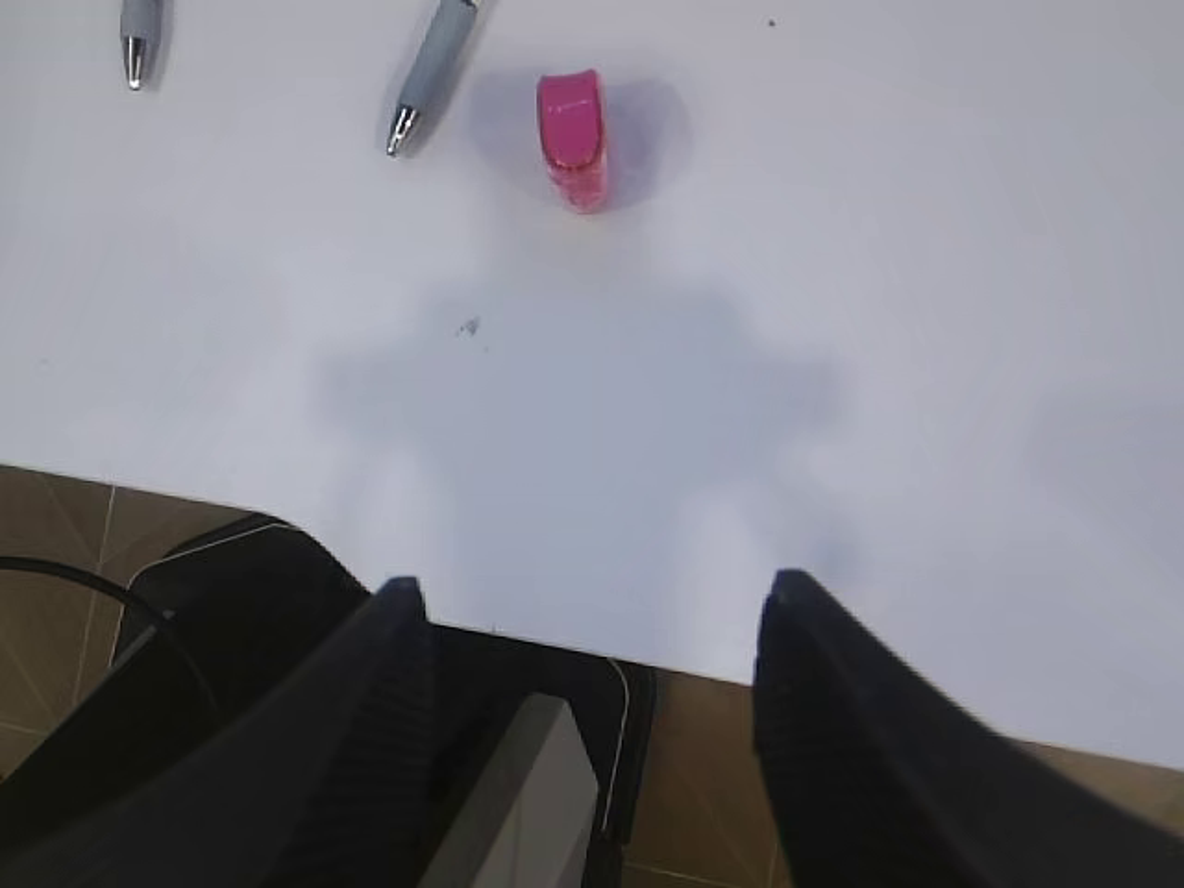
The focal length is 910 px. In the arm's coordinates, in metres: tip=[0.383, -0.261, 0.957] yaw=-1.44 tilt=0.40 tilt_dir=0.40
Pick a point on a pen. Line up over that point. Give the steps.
Pen: pixel (417, 100)
Spot straight below the gripper: (637, 467)
Error right in the image ≈ -0.071 m
Error up in the image ≈ 0.119 m
Image right, in the arm's axes = (cos(yaw), sin(yaw)) = (cos(-1.44), sin(-1.44)) = (0.130, -0.991)
Image up, in the arm's axes = (-sin(yaw), cos(yaw)) = (0.991, 0.130)
Move = error right * image right + error up * image up = -0.071 * (0.130, -0.991) + 0.119 * (0.991, 0.130) = (0.109, 0.086) m
Goal = tip + move = (0.383, -0.261) + (0.109, 0.086) = (0.492, -0.175) m
Length of the move = sqrt(0.109^2 + 0.086^2) = 0.139 m
Lined up before moving (within 0.02 m)? 0.139 >= 0.02, so no
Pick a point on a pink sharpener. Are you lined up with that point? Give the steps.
Pink sharpener: pixel (574, 134)
Spot straight below the gripper: (637, 467)
Error right in the image ≈ -0.017 m
Error up in the image ≈ 0.099 m
Image right, in the arm's axes = (cos(yaw), sin(yaw)) = (cos(-1.44), sin(-1.44)) = (0.130, -0.991)
Image up, in the arm's axes = (-sin(yaw), cos(yaw)) = (0.991, 0.130)
Move = error right * image right + error up * image up = -0.017 * (0.130, -0.991) + 0.099 * (0.991, 0.130) = (0.096, 0.030) m
Goal = tip + move = (0.383, -0.261) + (0.096, 0.030) = (0.479, -0.231) m
Length of the move = sqrt(0.096^2 + 0.030^2) = 0.101 m
Lined up (within 0.02 m)? 0.101 >= 0.02, so no
